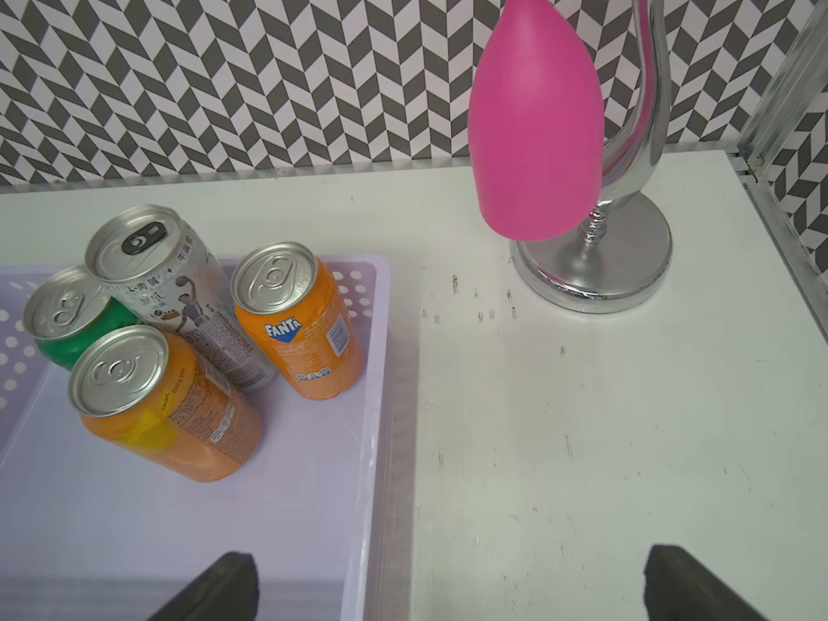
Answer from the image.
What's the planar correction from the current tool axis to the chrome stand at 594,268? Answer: Right by 14.7cm, down by 2.6cm.
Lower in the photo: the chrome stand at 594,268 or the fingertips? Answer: The fingertips.
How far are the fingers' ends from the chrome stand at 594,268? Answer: 32.5cm.
